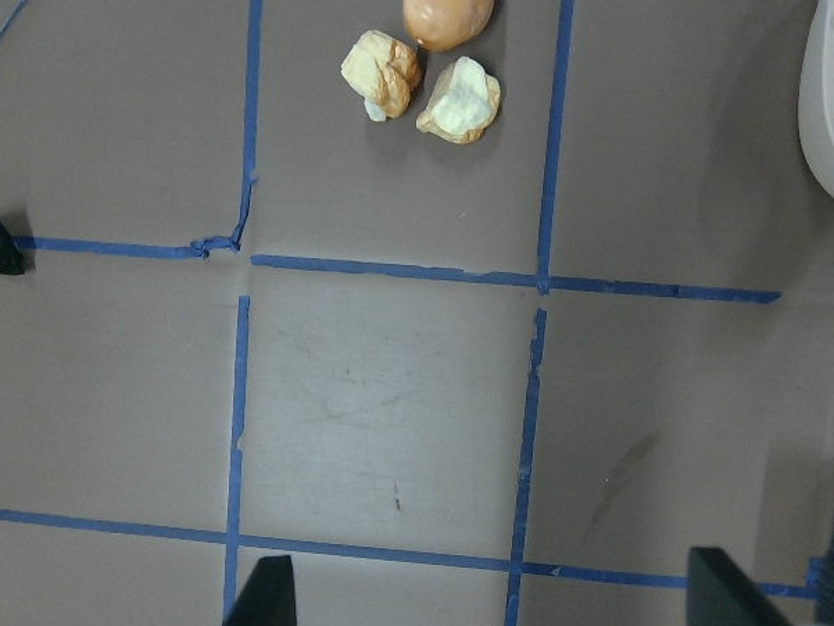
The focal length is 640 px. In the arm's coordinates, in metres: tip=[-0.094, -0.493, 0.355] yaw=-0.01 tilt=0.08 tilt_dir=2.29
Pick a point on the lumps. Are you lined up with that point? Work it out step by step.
Lumps: pixel (385, 72)
Going straight down, the gripper lands at: (479, 380)
Gap right in the image: about -0.064 m
Gap up in the image: about 0.229 m
Image right, in the arm's axes = (cos(yaw), sin(yaw)) = (cos(-0.01), sin(-0.01)) = (1.000, -0.010)
Image up, in the arm's axes = (-sin(yaw), cos(yaw)) = (0.010, 1.000)
Move = gap right * image right + gap up * image up = -0.064 * (1.000, -0.010) + 0.229 * (0.010, 1.000) = (-0.062, 0.230) m
New position = tip + move = (-0.094, -0.493) + (-0.062, 0.230) = (-0.156, -0.263) m
Distance to move = sqrt((-0.062)^2 + 0.230^2) = 0.238 m
Lined up (within 0.02 m)? 0.238 >= 0.02, so no
